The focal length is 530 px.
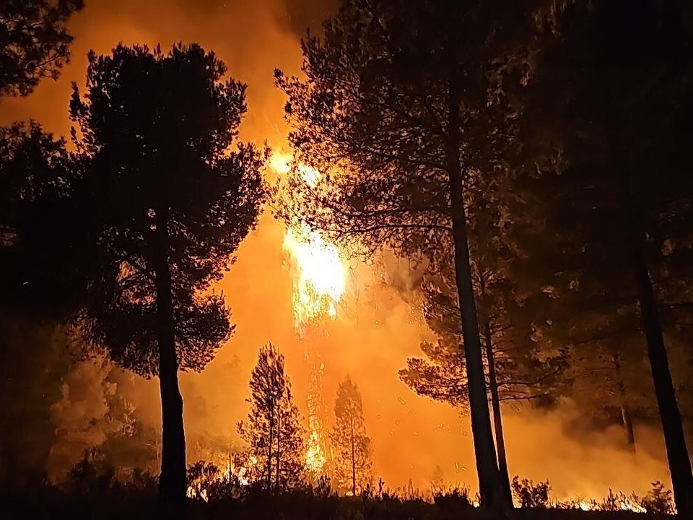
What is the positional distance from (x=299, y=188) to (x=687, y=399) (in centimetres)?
1617

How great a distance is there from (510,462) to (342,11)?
26.9 m

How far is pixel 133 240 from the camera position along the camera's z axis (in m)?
11.3

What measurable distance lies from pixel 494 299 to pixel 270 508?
10073mm

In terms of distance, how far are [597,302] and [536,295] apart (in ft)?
4.31

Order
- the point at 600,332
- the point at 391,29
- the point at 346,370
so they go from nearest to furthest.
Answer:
the point at 391,29 < the point at 600,332 < the point at 346,370

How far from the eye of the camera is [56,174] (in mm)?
11059

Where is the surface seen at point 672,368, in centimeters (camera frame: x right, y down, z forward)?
(1126, 376, 1863)

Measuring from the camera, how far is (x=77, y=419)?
2635 centimetres

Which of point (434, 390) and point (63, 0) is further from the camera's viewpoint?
point (434, 390)

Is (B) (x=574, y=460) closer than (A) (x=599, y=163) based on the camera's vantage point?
No

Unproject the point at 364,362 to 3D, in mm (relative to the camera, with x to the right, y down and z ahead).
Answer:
(1949, 11467, 59457)

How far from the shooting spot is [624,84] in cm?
1098

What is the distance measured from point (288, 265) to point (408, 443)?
3406 centimetres

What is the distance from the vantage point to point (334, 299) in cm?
6905

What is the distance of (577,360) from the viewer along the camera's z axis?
17857 millimetres

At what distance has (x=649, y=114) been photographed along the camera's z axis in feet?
36.1

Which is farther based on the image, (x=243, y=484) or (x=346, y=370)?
(x=346, y=370)

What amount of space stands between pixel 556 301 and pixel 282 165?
4691 centimetres

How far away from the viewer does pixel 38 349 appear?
66.9 ft

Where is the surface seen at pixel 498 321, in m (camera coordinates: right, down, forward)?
(4.92, 1.98, 17.32)

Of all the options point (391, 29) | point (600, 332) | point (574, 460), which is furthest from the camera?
point (574, 460)

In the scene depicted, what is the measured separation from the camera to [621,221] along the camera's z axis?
11005 mm
